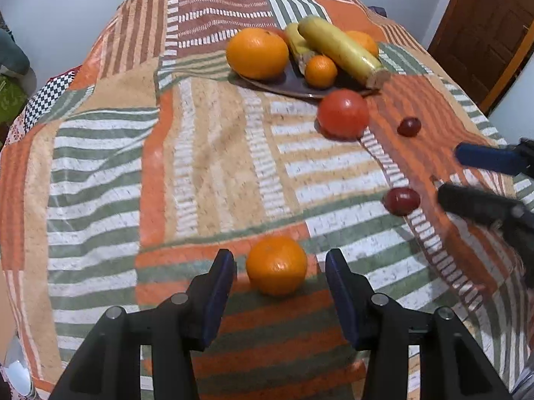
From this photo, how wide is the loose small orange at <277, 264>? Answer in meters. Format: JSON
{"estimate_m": 0.03}
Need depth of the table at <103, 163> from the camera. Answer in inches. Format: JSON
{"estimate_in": 7}
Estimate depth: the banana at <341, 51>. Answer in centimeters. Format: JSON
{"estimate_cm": 20}
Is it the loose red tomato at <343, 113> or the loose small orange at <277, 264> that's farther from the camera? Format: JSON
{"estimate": "loose red tomato"}
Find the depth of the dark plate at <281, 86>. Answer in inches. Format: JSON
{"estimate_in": 9}
